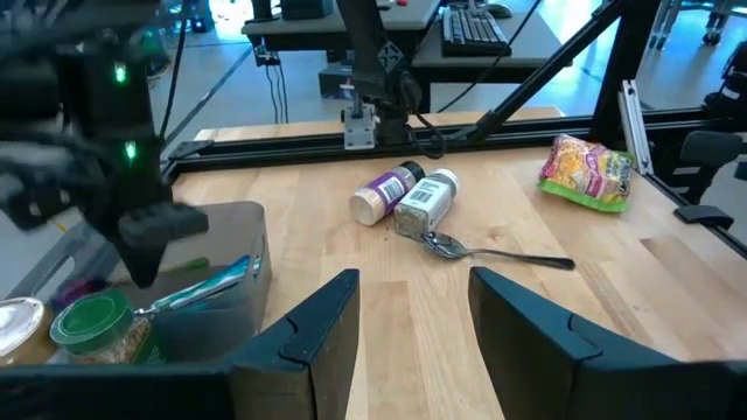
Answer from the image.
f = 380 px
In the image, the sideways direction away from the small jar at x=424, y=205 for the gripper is left.
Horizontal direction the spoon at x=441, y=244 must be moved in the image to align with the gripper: left.
